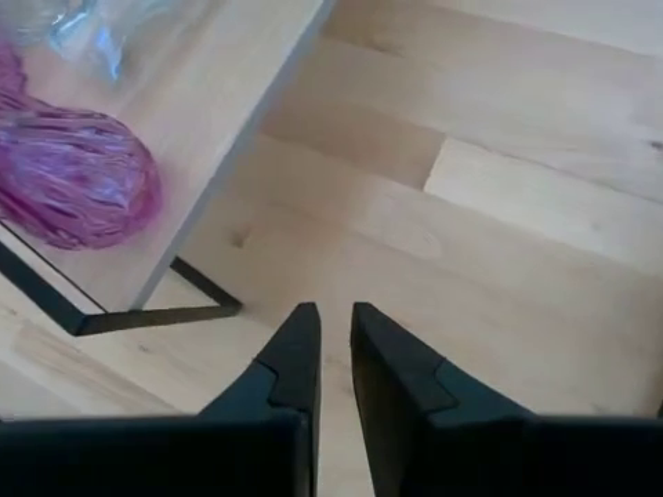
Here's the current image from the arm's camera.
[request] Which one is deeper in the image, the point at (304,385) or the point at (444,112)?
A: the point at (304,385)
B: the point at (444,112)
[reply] B
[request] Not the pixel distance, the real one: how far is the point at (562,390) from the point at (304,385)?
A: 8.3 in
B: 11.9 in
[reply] B
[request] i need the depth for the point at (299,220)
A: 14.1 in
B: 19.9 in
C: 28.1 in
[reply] A
